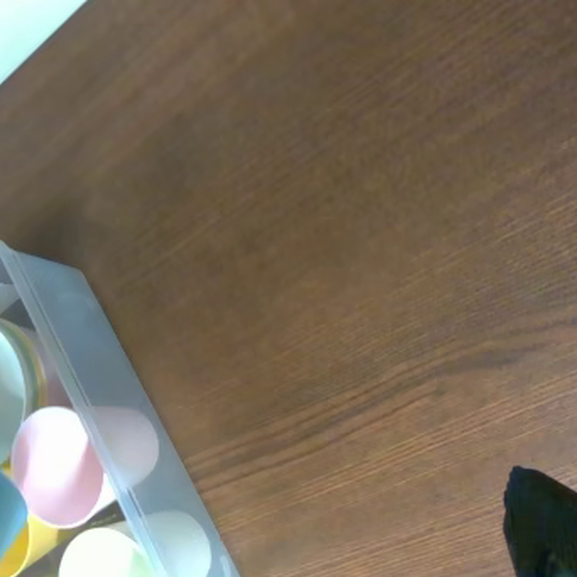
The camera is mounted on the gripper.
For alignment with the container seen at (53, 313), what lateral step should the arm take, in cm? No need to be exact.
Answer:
11 to the left
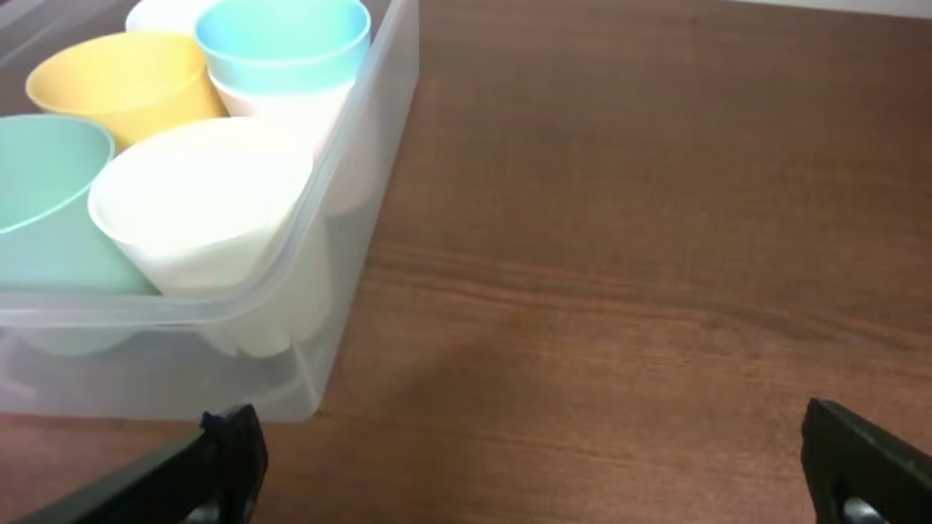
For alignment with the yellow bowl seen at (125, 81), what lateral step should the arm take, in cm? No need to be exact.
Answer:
20 to the left
